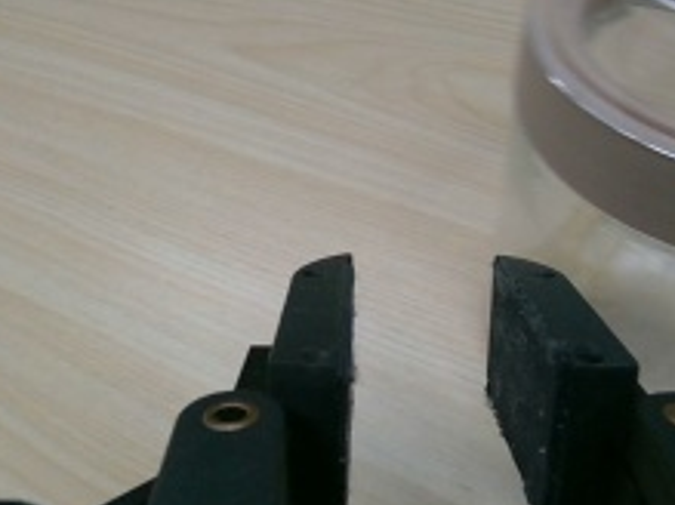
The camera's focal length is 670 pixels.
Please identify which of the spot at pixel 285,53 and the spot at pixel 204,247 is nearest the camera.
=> The spot at pixel 204,247.
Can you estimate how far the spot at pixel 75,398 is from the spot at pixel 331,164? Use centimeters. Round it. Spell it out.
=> Eleven centimetres.
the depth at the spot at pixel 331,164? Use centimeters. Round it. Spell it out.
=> Twenty-three centimetres.
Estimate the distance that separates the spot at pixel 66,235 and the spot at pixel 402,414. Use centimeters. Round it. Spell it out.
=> Thirteen centimetres.
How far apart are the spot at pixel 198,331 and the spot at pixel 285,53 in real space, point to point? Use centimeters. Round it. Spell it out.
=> Thirteen centimetres.
